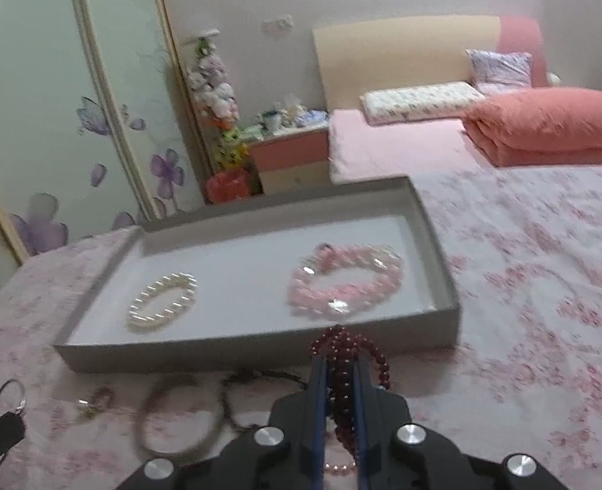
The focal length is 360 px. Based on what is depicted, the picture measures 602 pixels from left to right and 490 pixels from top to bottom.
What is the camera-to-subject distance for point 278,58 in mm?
2061

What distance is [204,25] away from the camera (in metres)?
1.965

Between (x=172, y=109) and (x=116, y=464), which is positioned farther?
(x=172, y=109)

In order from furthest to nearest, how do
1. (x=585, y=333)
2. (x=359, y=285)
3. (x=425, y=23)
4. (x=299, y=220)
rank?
1. (x=425, y=23)
2. (x=299, y=220)
3. (x=359, y=285)
4. (x=585, y=333)

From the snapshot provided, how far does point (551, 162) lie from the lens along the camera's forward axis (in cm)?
98.2

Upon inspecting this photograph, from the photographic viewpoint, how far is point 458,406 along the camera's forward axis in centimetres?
17.0

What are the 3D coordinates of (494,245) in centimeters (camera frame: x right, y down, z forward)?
(16.9, -0.3, 28.2)

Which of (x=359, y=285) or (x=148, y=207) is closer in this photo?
(x=359, y=285)

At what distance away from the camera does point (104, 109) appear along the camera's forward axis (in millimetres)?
1391

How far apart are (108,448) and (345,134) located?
5.650ft

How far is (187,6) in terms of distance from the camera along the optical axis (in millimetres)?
1891

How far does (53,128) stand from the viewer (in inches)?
42.56

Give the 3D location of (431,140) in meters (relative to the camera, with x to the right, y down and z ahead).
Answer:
(0.557, -0.468, 1.449)

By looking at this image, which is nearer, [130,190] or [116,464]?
[116,464]

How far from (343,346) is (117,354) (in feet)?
0.657

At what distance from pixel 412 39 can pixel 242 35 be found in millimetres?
1052

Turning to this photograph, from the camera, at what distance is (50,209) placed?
1.054 meters

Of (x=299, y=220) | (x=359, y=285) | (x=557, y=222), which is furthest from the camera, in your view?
(x=299, y=220)

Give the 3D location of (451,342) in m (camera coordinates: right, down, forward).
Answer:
(0.093, 0.060, 0.203)

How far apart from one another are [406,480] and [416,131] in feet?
5.577

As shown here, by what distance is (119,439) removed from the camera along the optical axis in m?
0.200

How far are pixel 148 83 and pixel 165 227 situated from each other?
5.717 feet

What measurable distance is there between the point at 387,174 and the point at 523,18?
1.721 meters
